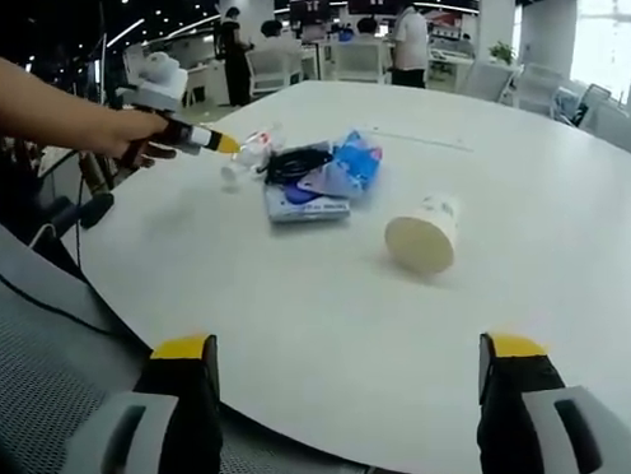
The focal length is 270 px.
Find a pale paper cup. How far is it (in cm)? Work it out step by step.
Location: (420, 238)
Edge pixels: (385, 228), (456, 237)
Size in the image = sqrt((456 - 385)^2 + (237 - 228)^2) = 72 px
True size ≈ 7.4 cm
Depth = focal length * true size / size in the image = 270 * 7.4 / 72 = 27.8 cm
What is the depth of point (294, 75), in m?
3.034
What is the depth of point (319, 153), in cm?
45.9
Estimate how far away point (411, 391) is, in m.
0.181
